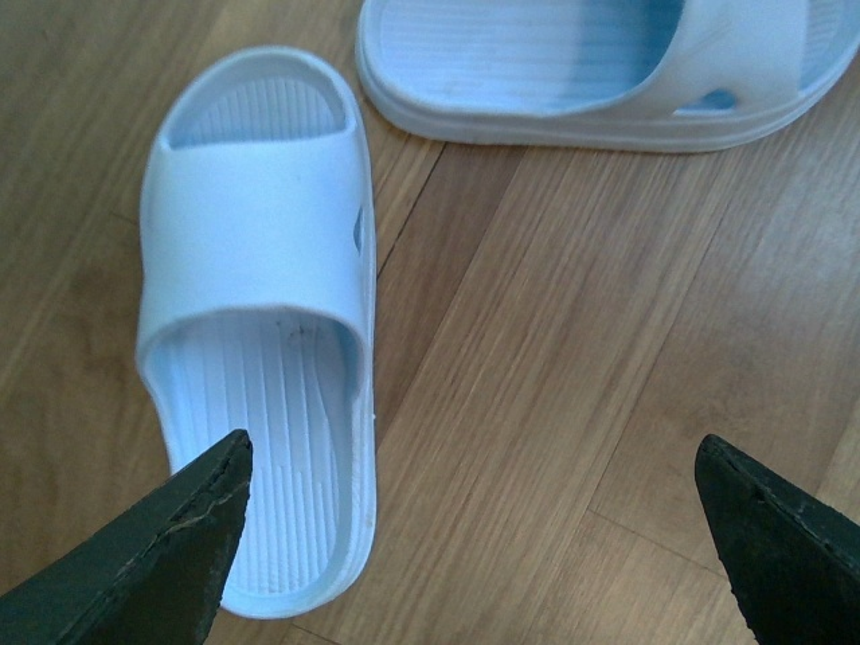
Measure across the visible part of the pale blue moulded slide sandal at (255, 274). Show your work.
Real size ≈ 24.4 cm
Opposite edges: (254, 49), (257, 617)
Apparent size = √((257 − 254)² + (617 − 49)²) = 568 px
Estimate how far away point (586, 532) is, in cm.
25.5
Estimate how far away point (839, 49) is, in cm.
25.0
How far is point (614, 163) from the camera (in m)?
0.263
